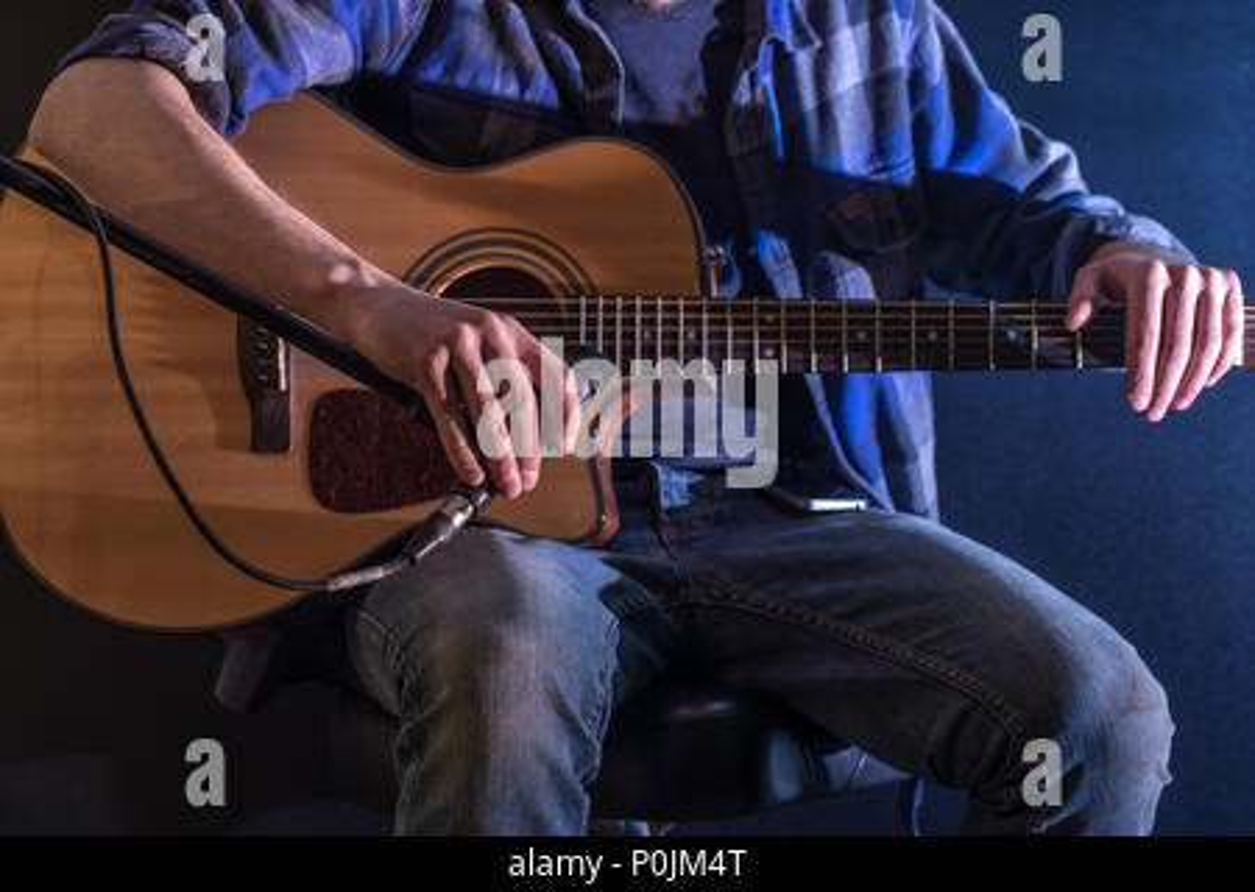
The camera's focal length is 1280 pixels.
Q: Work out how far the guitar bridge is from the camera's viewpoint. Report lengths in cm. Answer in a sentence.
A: The guitar bridge is at a depth of 98.7 centimetres.
